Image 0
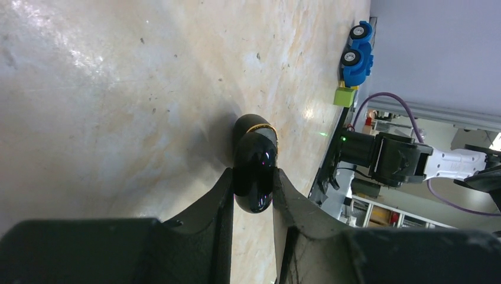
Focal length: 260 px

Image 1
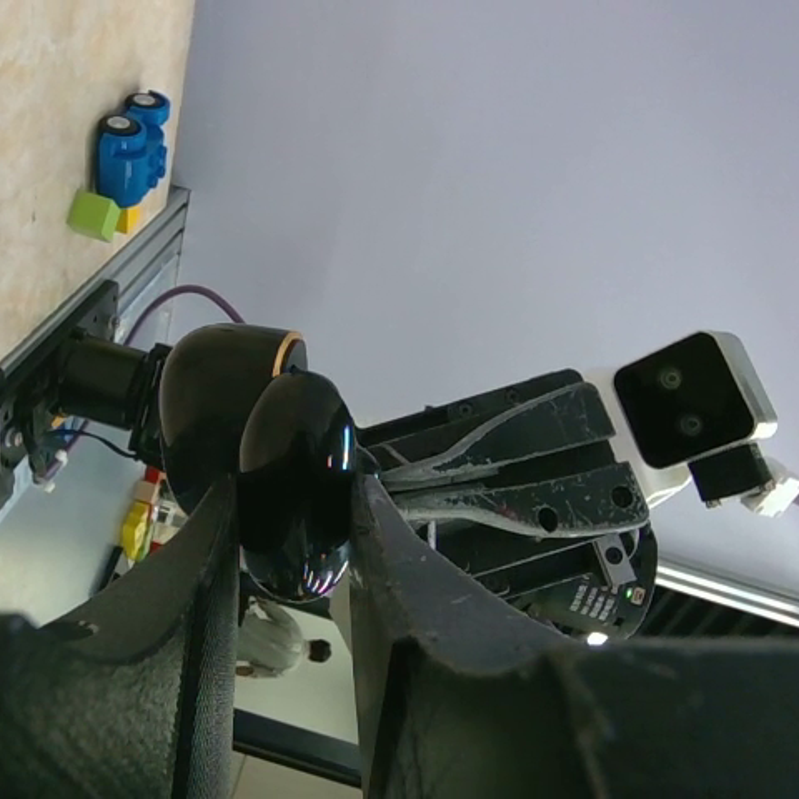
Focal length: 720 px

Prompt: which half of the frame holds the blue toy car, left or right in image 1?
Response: left

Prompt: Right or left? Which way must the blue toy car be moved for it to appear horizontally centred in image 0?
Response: left

